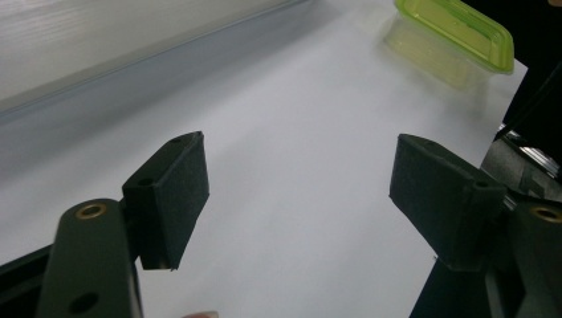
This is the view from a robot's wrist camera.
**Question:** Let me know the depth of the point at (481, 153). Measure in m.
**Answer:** roughly 0.312 m

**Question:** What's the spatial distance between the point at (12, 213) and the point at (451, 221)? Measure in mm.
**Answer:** roughly 215 mm

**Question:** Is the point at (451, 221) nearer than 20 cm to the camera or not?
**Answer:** yes

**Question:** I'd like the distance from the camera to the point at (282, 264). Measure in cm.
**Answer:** roughly 19.2 cm

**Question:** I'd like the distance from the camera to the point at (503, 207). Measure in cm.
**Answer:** roughly 7.5 cm

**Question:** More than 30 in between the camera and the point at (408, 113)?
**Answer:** no

